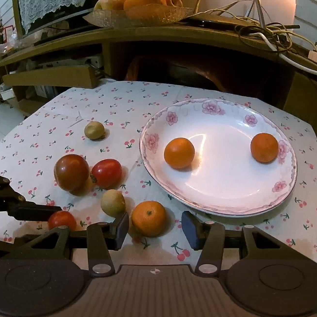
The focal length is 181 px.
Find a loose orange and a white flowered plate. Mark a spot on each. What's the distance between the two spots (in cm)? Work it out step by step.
Loose orange: pixel (148, 218), depth ≈ 14.5 cm
White flowered plate: pixel (284, 192), depth ≈ 13.7 cm
Difference in the image plane ≈ 12.6 cm
Depth difference = 14.5 − 13.7 = 0.8 cm
Distance = √(difference in the image plane² + depth difference²) = √(12.6² + 0.8²) = 12.6 cm
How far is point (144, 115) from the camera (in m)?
0.28
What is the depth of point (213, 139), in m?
0.22
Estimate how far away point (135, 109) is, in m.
0.29
